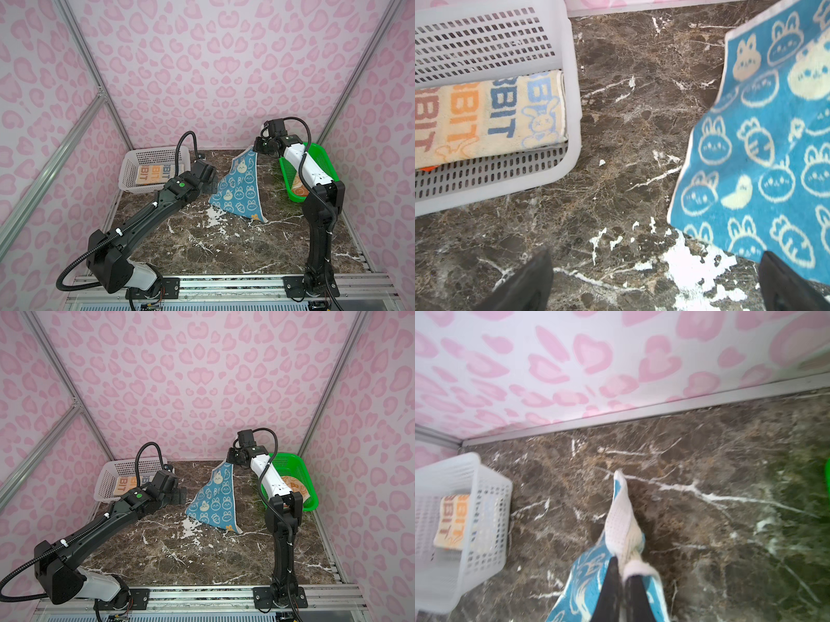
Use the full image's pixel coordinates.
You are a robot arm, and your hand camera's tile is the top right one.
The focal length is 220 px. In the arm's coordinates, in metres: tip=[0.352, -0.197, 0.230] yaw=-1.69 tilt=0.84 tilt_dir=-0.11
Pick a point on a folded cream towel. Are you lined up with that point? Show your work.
Folded cream towel: pixel (481, 122)
Where the gripper would land if lowered vertically: (651, 242)
Gap right in the image ≈ -0.262 m
Gap up in the image ≈ 0.160 m
Image right, in the arm's axes = (cos(yaw), sin(yaw)) = (cos(-1.69), sin(-1.69)) = (-0.119, -0.993)
Image up, in the arm's axes = (-sin(yaw), cos(yaw)) = (0.993, -0.119)
Move = gap right * image right + gap up * image up = -0.262 * (-0.119, -0.993) + 0.160 * (0.993, -0.119) = (0.190, 0.241) m
Goal = tip + move = (0.352, -0.197) + (0.190, 0.241) = (0.542, 0.044) m
Length of the move = sqrt(0.190^2 + 0.241^2) = 0.307 m
Lined up (within 0.02 m)? 0.307 >= 0.02, so no
